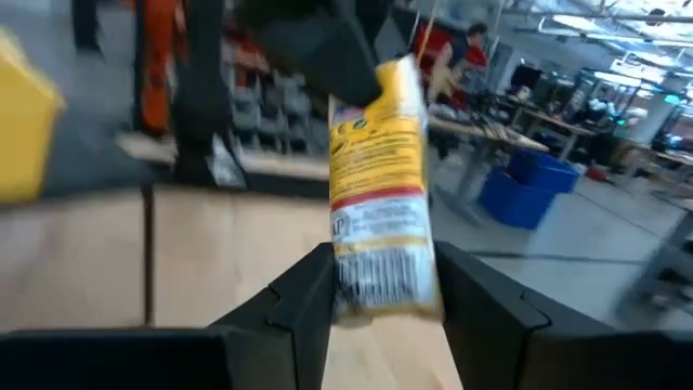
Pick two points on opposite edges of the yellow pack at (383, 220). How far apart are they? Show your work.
Physical span ≈ 6.1 cm
Endpoints: (377, 99), (388, 312)
Span in pixels = √((388 − 377)² + (312 − 99)²) = 213 px
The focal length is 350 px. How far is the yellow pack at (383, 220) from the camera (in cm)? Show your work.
Depth = focal length × physical span ÷ span in pixels = 350 × 6.1 ÷ 213 = 10.0 cm
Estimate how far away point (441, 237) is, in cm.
226.1
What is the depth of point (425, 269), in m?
0.09
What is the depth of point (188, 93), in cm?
49.4
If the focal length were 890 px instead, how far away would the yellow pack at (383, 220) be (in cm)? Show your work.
Depth = focal length × physical span ÷ span in pixels = 890 × 6.1 ÷ 213 = 25.5 cm
